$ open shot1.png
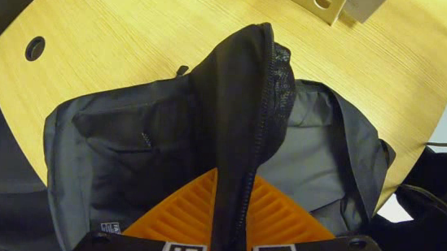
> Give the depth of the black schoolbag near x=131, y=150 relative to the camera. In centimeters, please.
29.8 centimetres.
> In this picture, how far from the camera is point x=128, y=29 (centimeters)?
38.7 centimetres.
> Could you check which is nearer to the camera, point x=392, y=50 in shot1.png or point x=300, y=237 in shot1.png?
Point x=300, y=237 in shot1.png.
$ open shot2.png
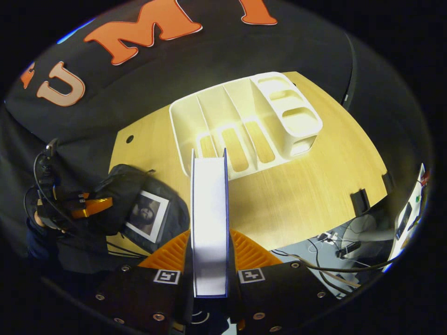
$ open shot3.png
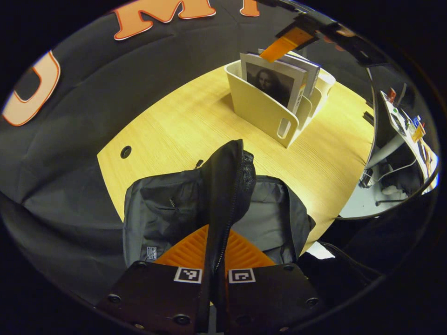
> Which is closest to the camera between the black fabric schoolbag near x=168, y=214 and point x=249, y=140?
The black fabric schoolbag near x=168, y=214.
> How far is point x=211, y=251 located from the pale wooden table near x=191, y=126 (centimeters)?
45.3 centimetres.
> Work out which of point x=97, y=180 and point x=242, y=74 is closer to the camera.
Point x=242, y=74.
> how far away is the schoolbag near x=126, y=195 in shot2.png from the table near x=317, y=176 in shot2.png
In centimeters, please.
55.5 centimetres.
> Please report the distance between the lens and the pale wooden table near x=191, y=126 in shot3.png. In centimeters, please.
47.0 centimetres.
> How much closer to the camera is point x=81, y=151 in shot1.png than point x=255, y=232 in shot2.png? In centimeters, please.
5.9 centimetres.
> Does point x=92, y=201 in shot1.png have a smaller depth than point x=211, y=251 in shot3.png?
No.
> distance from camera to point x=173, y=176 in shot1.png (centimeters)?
30.0 centimetres.
